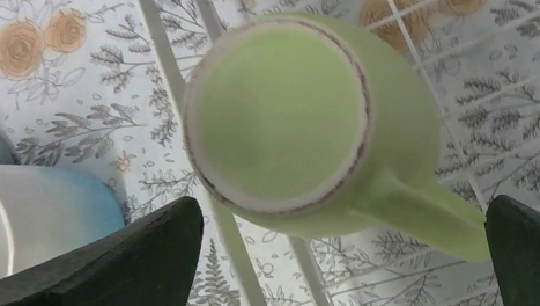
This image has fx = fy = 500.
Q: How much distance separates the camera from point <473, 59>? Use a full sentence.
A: Point <473, 59> lies at roughly 257 mm from the camera.
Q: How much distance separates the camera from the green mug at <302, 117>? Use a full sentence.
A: The green mug at <302, 117> lies at roughly 133 mm from the camera.
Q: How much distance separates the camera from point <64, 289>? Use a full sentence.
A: Point <64, 289> lies at roughly 87 mm from the camera.
